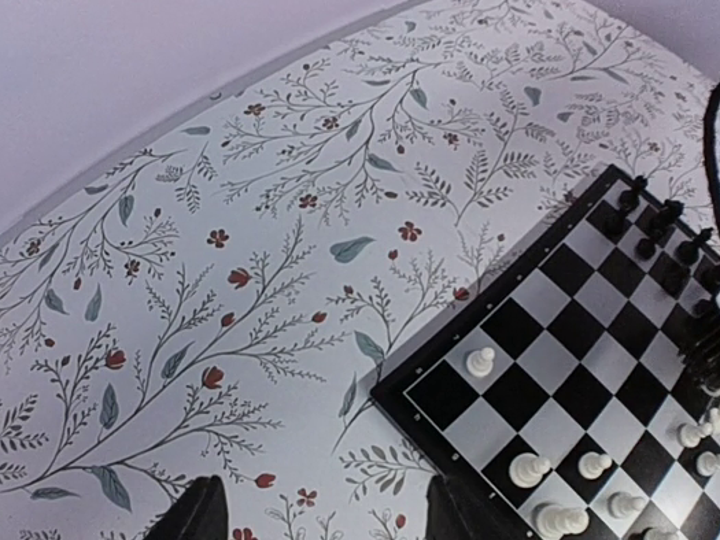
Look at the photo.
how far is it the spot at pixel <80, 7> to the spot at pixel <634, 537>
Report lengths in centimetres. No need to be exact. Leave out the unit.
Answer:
55
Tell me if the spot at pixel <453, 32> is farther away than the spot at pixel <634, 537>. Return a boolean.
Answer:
True
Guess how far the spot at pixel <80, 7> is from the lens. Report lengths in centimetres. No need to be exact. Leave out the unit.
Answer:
29
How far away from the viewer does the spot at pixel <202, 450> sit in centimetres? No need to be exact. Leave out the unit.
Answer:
26
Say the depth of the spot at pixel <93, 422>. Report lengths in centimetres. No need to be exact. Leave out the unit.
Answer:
26
